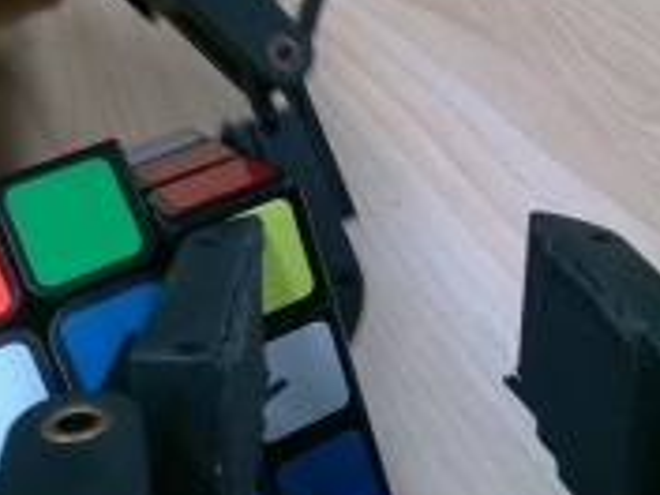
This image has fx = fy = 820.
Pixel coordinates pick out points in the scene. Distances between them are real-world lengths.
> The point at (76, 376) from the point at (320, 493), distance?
0.049 m
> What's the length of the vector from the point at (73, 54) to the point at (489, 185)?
0.126 m
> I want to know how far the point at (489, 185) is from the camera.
0.213 m
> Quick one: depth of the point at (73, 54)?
0.236 m
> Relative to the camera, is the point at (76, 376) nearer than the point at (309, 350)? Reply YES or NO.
YES
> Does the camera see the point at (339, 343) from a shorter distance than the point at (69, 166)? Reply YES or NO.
NO
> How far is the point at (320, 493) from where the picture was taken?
0.123 m
